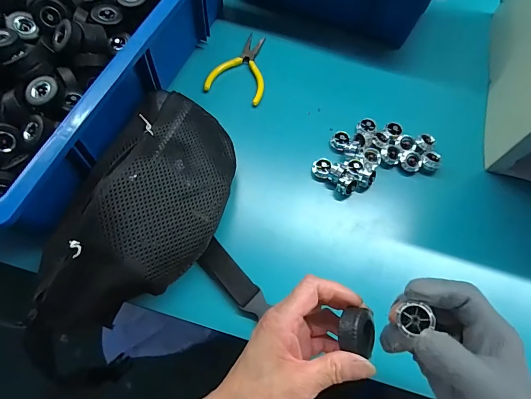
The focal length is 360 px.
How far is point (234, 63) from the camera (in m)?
0.50
